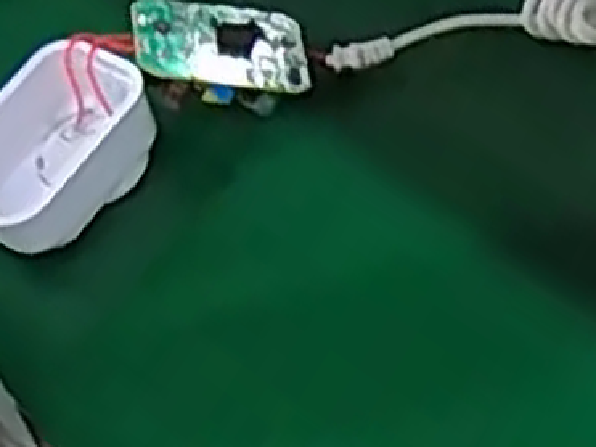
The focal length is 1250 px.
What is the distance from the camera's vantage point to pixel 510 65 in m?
0.439

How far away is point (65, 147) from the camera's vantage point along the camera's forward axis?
441 millimetres

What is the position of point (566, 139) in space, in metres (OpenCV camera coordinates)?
(0.091, -0.029, 0.424)

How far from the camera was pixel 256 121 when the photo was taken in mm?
451

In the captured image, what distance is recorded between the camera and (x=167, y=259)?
1.379 ft

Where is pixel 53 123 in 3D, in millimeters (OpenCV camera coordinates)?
(-85, -35, 434)

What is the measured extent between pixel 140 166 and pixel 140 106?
0.026 metres

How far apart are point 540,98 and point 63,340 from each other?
0.181 metres

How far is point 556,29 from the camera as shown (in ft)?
1.452

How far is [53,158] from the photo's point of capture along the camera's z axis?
43.8 centimetres

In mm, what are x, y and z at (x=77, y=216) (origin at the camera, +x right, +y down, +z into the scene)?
(-71, -2, 405)

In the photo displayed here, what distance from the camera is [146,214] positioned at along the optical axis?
1.406 ft

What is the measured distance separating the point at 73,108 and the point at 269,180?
73 millimetres

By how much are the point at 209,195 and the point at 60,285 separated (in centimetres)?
6.2

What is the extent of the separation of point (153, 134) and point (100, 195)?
29 mm

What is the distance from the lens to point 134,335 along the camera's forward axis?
15.98 inches

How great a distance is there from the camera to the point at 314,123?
0.444m
